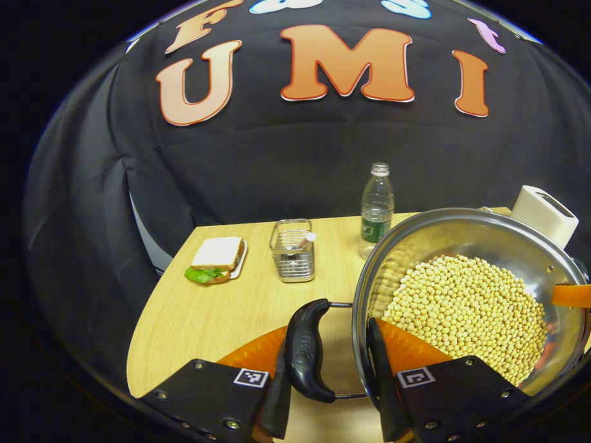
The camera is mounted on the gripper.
The spot at (395, 320) to the pot at (474, 299), how far, in cm? No need to be exact. Use a full sentence. The distance from the spot at (395, 320) to the pot at (474, 299) is 9 cm.
Report the depth value at the pot at (474, 299). Use cm. No need to be exact. Use a full sentence. From the lens, the pot at (474, 299) is about 13 cm away.
Tell me which of the spot at (446, 313) and the spot at (309, 348) is more distant from the lens. Use a full sentence. Of the spot at (446, 313) and the spot at (309, 348), the more remote from the camera is the spot at (446, 313).
Tell me: the spot at (372, 327) or the spot at (466, 230), which is nearer the camera? Use a full sentence. Comparing the spot at (372, 327) and the spot at (466, 230), the smaller distance from the camera belongs to the spot at (372, 327).
Distance of the spot at (365, 295) from the lens, in cm? No need to be exact. Use a full sentence. Along the camera's viewing axis, the spot at (365, 295) is 11 cm out.
Find the depth of the spot at (395, 320). Use cm. No need to be exact. Use a full sentence. The camera sees the spot at (395, 320) at a depth of 13 cm.
